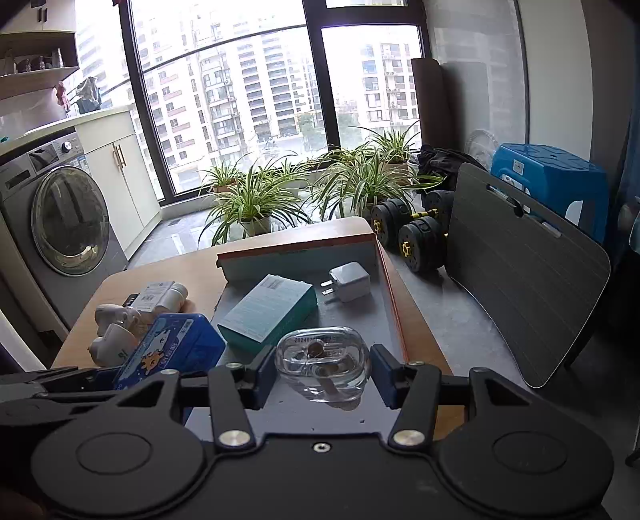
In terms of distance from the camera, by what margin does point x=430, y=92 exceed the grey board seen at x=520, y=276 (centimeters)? About 74 cm
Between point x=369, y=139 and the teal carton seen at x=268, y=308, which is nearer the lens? The teal carton seen at x=268, y=308
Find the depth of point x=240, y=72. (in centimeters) About 146 cm
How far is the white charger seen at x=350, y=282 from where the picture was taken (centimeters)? About 34 cm
